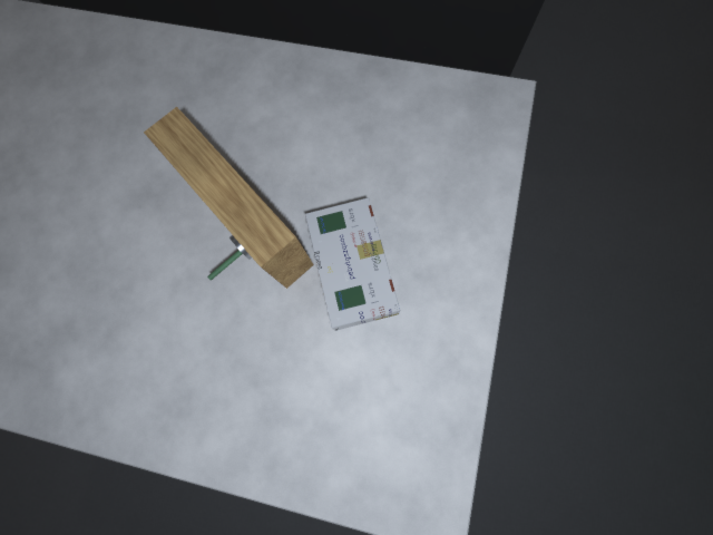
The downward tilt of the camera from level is 76 degrees.
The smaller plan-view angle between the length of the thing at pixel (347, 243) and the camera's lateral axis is 76 degrees.
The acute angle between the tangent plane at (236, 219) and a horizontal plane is 0 degrees.
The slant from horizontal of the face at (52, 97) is 0 degrees.
